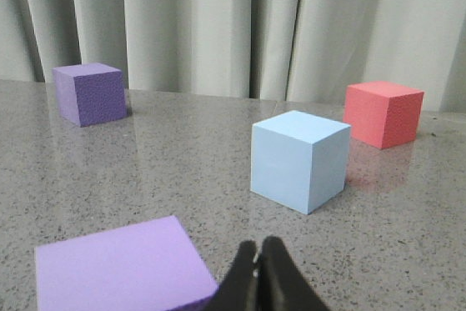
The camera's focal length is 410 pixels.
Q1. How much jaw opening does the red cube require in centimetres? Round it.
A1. My estimate is 8 cm.

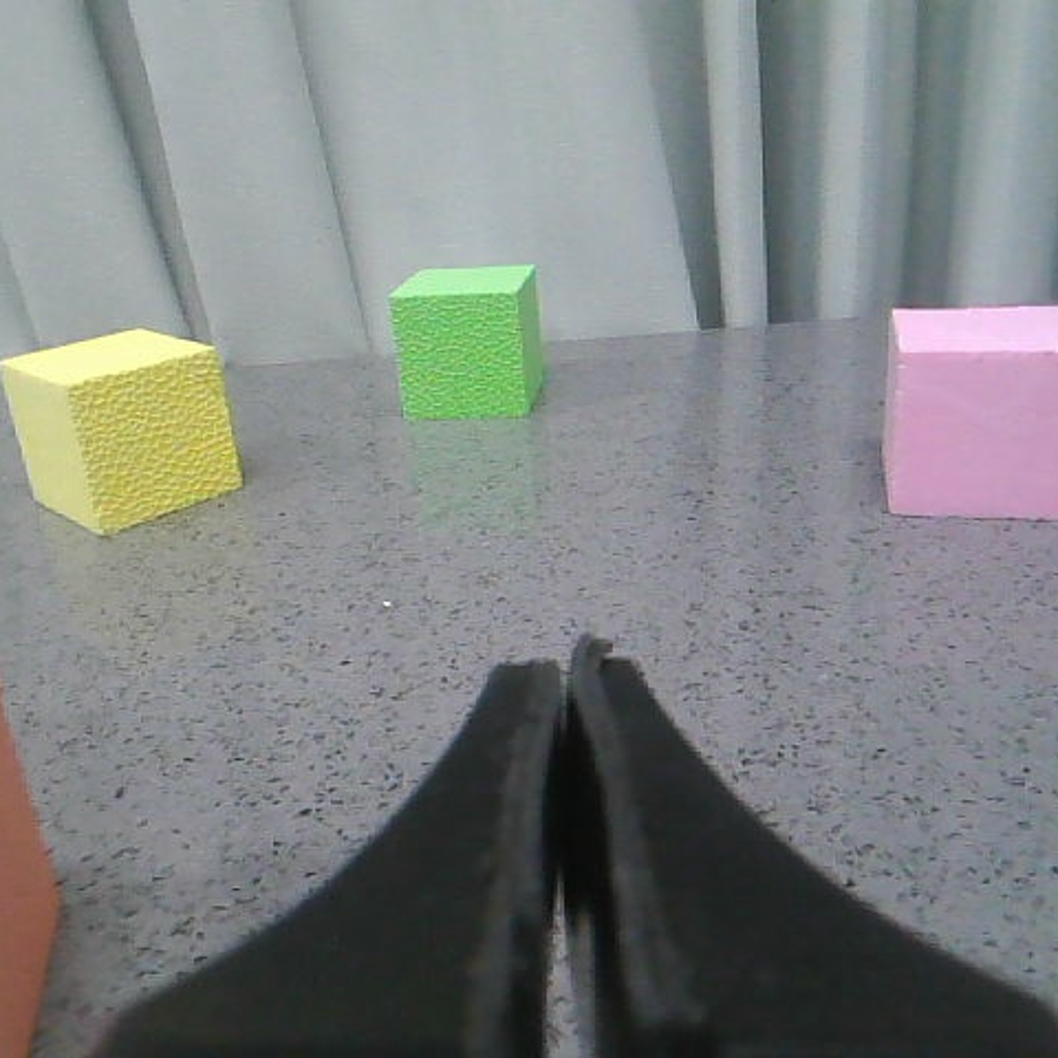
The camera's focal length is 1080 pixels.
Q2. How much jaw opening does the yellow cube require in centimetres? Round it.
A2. My estimate is 8 cm.

